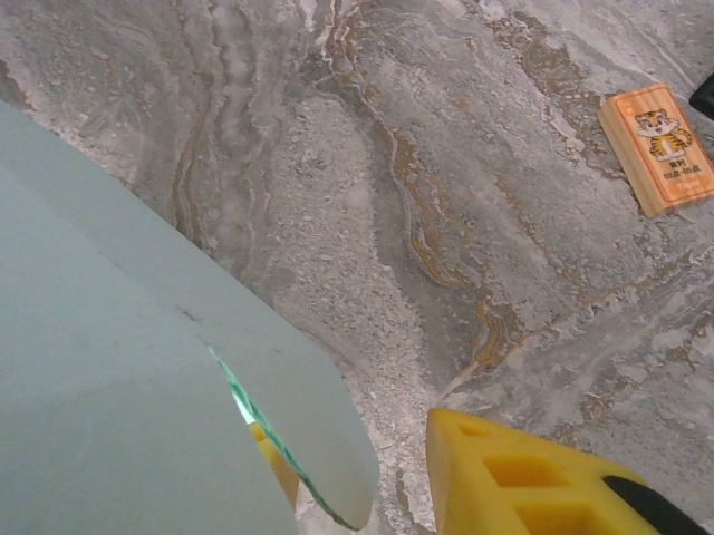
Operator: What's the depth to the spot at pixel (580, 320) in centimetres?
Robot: Approx. 19.4 centimeters.
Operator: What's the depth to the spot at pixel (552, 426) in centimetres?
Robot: Approx. 18.3 centimeters.
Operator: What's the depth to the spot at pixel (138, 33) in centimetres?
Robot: Approx. 25.6 centimeters.
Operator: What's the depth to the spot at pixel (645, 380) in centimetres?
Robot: Approx. 18.5 centimeters.
